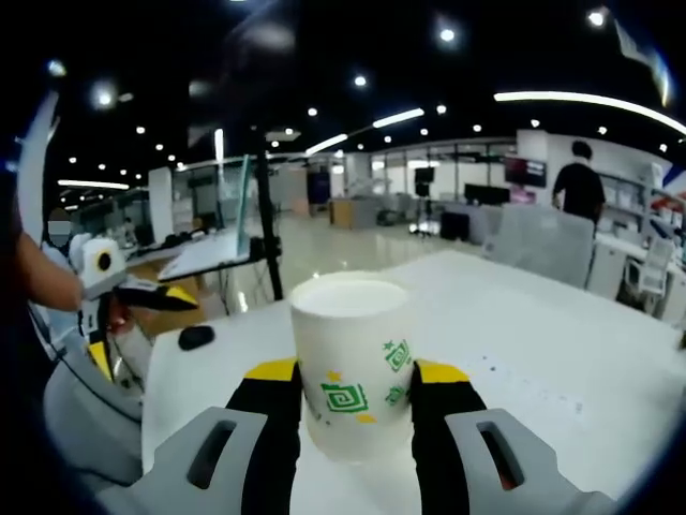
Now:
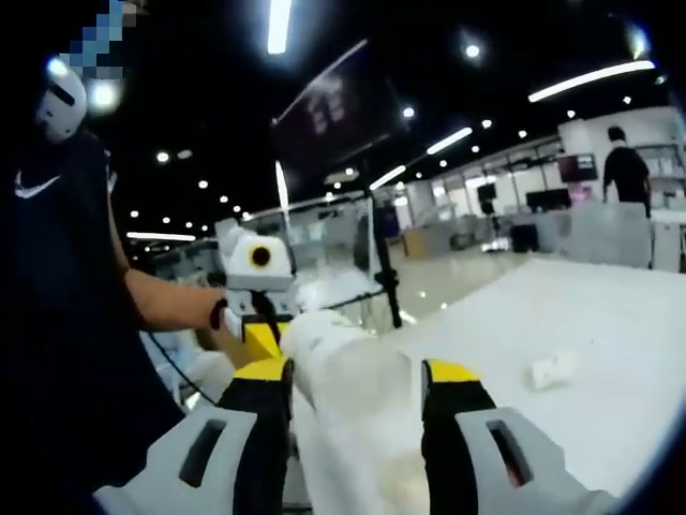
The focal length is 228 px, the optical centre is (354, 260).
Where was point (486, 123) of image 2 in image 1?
[440, 109]
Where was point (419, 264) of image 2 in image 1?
[344, 234]
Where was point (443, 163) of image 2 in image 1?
[387, 139]
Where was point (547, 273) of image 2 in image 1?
[461, 266]
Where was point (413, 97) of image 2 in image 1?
[368, 66]
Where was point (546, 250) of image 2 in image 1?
[475, 243]
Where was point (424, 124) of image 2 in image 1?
[375, 97]
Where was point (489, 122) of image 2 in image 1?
[444, 109]
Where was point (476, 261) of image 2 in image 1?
[402, 240]
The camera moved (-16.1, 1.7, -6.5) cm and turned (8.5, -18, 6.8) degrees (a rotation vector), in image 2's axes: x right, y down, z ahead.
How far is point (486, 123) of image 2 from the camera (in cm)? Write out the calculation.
Same point in image 1: (440, 109)
Lens distortion: too large to triangulate
Estimated depth ≈ 309.4 cm
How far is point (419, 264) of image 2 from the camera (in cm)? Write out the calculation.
Same point in image 1: (344, 234)
Lens distortion: small
With the camera's turn undone = (344, 234) rotated by (-8.5, 18, -6.8) degrees = (416, 265)
Shift in x = 416 - 419 = -3 px, too small to triangulate
Estimated depth ≈ 518.1 cm
